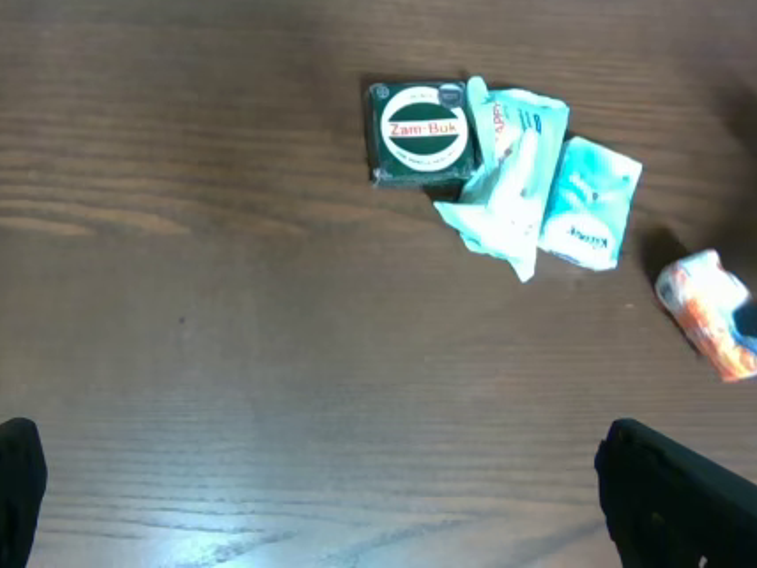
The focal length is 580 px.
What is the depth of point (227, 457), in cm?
34.4
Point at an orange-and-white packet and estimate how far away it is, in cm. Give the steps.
Position in the image: (703, 292)
Edges: (691, 341), (749, 295)
Size in the image = sqrt((749 - 691)^2 + (341 - 295)^2) = 74 px
Real size: about 4.5 cm
Depth = focal length * real size / size in the image = 580 * 4.5 / 74 = 35.3 cm
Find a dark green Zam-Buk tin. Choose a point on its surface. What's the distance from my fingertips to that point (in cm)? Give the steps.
Where the fingertips would meet: at (309, 454), depth: about 9.5 cm
Dark green Zam-Buk tin: at (423, 144), depth: about 36.1 cm
Forward = object depth - fingertip depth = 36.1 - 9.5 = 26.6 cm
Right of the fingertips: about 6.9 cm
Down from the fingertips: about -10.1 cm
Total distance = sqrt(forward^2 + right^2 + down^2) = sqrt(26.6^2 + 6.9^2 + (-10.1)^2) = 29.3 cm
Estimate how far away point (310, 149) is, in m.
0.38
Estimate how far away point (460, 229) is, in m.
0.35
